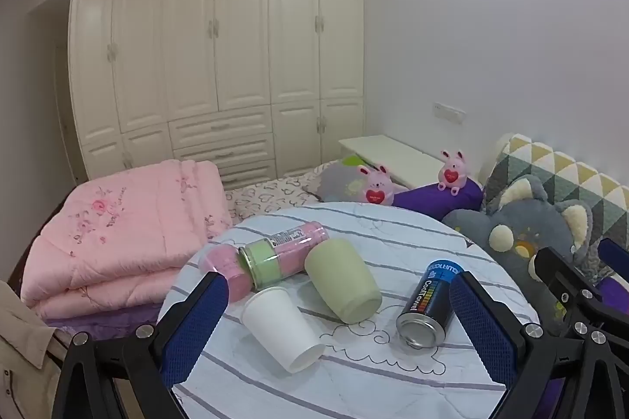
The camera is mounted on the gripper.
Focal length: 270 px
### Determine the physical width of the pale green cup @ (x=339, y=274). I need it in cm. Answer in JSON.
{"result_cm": 7.1}

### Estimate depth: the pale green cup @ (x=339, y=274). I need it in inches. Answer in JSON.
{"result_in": 12.9}

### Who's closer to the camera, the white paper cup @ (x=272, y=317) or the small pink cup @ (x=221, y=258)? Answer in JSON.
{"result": "white paper cup"}

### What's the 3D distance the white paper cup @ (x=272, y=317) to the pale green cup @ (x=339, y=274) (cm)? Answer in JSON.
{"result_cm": 10.2}

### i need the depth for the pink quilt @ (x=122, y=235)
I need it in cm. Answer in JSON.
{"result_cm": 69.8}

